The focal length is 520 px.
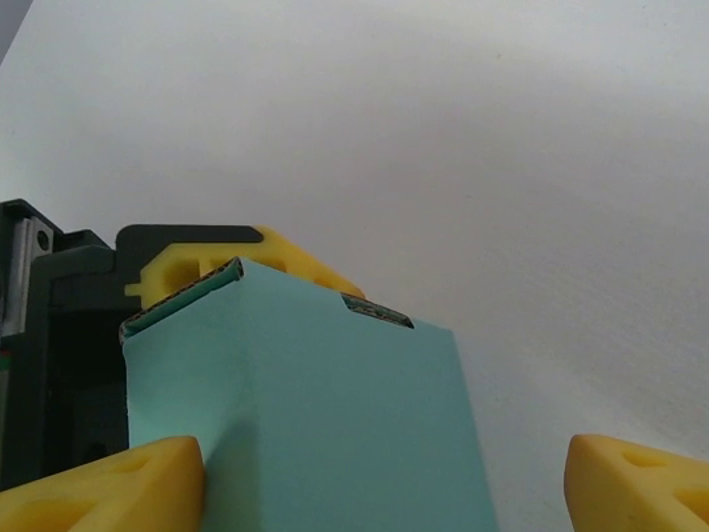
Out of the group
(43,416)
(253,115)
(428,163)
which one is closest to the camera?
(43,416)

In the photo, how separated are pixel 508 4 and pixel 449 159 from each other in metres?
0.067

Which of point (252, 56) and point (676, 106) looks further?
point (252, 56)

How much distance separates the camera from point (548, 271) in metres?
0.168

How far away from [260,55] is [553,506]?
252 millimetres

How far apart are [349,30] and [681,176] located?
16.4 centimetres

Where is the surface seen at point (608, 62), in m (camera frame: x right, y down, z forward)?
(0.087, -0.070, 0.173)

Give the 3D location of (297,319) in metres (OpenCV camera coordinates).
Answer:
(-0.012, 0.011, 0.111)

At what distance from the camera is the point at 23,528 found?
0.234 ft

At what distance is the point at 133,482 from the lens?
0.076 m

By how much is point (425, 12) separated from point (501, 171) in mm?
88

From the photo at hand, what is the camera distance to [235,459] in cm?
9.4

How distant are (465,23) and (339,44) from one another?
0.217 feet

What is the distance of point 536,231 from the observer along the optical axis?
0.568 ft

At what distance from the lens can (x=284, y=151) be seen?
25.2 centimetres

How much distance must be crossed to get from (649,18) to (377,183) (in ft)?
0.370

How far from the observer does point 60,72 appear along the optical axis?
1.383ft

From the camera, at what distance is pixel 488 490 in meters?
0.160

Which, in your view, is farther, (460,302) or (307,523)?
(460,302)

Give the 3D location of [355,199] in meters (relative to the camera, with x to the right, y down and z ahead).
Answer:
(0.000, -0.028, 0.221)

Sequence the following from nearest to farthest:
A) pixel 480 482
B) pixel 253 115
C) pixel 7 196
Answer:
pixel 480 482 < pixel 253 115 < pixel 7 196

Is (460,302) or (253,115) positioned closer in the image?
(460,302)

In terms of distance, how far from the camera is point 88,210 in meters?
0.342
